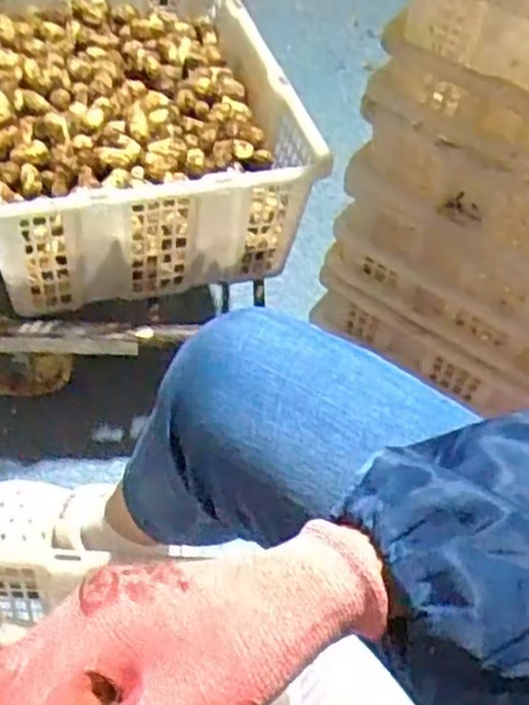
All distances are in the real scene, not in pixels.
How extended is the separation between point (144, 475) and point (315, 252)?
2.257ft

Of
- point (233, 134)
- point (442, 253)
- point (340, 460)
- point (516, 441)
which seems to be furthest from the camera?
point (233, 134)

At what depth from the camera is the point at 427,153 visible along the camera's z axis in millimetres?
664

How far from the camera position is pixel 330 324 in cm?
90.9

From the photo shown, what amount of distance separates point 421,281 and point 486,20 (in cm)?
23.8

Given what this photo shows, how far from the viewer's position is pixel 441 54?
62.1cm

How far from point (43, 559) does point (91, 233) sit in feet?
0.991

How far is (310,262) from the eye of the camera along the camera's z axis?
3.843 feet

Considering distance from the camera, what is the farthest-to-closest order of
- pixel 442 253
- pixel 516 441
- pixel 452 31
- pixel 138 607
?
pixel 442 253, pixel 452 31, pixel 516 441, pixel 138 607

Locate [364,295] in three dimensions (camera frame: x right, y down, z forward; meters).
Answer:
(0.100, -0.056, 0.799)

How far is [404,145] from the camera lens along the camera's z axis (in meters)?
0.670

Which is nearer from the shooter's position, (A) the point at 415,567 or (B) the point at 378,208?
(A) the point at 415,567

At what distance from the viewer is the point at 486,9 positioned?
1.892 feet

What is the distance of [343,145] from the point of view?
4.350 ft

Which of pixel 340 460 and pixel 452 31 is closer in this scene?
pixel 340 460

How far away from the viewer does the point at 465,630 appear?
29.0 centimetres

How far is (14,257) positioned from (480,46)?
432 millimetres

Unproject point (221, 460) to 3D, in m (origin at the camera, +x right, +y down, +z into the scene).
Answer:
(-0.023, 0.056, 0.408)

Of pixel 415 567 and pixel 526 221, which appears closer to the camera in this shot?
pixel 415 567

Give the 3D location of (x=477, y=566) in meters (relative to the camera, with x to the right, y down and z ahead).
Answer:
(0.079, 0.080, 0.293)

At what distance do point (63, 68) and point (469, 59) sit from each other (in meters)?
0.443

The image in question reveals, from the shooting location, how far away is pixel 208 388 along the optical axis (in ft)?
1.337

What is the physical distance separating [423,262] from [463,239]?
0.153ft
